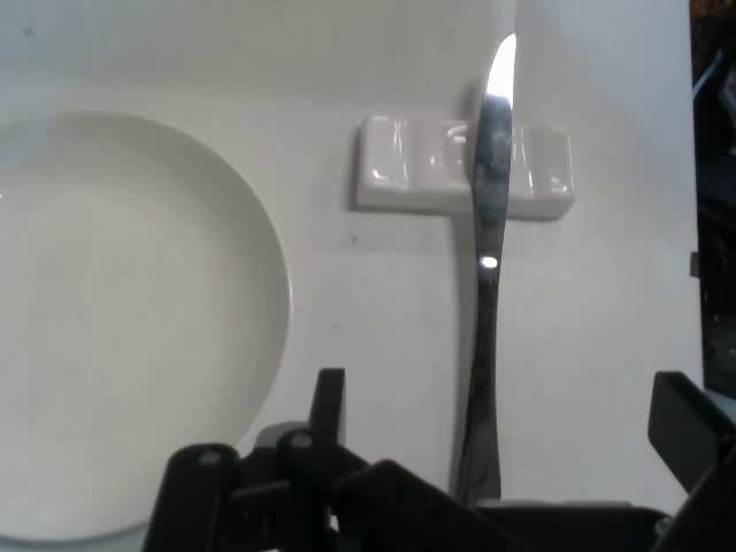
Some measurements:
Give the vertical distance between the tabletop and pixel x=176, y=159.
1.9 cm.
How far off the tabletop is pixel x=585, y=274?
0.0 cm.
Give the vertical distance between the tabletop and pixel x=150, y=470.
1.6 cm.
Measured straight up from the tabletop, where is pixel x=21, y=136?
2.4 cm.
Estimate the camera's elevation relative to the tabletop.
32.8 cm.
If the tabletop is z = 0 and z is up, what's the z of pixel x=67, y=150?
1.7 cm.
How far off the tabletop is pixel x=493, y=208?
1.9 cm.
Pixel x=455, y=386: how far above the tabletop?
0.0 cm.
